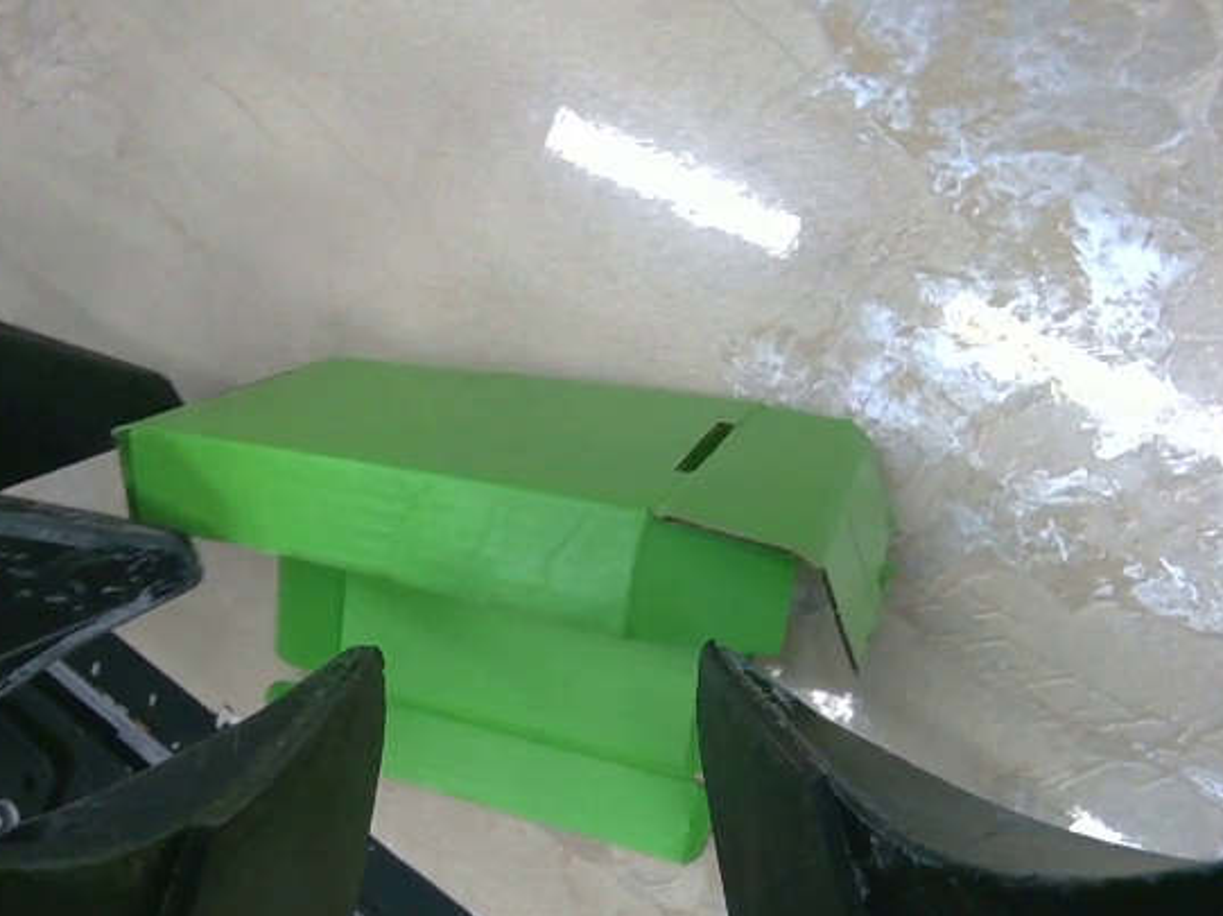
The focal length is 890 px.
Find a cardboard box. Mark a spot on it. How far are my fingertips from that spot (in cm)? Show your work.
Where the fingertips would meet: at (536, 663), depth ~ 14.9 cm
Cardboard box: at (539, 541), depth ~ 16.1 cm
Forward = object depth - fingertip depth = 16.1 - 14.9 = 1.2 cm
Right of the fingertips ~ 0.0 cm
Down from the fingertips ~ -2.1 cm
Distance = sqrt(forward**2 + right**2 + down**2) = sqrt(1.2**2 + 0.0**2 + (-2.1)**2) = 2.4 cm
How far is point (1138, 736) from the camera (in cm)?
20.1
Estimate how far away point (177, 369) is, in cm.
29.8
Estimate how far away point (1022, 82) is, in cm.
19.5
